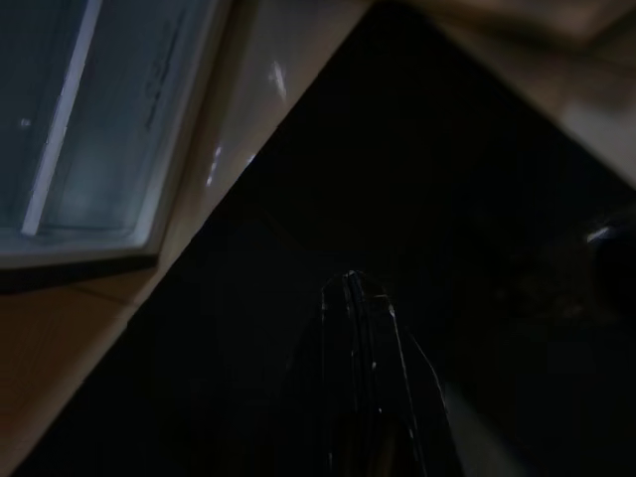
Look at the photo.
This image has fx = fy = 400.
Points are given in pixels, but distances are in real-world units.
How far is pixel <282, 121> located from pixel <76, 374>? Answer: It comes to 51.5 cm.
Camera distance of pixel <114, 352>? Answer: Pixel <114, 352> sits about 62.0 cm away.
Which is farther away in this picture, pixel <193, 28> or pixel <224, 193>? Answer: Pixel <224, 193> lies farther out.
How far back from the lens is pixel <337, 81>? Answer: Depth: 62.6 cm.
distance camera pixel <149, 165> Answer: Looks like 54.8 cm.
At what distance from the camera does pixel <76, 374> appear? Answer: 61.8 cm from the camera.
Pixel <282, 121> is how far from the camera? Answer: About 62.1 cm from the camera.
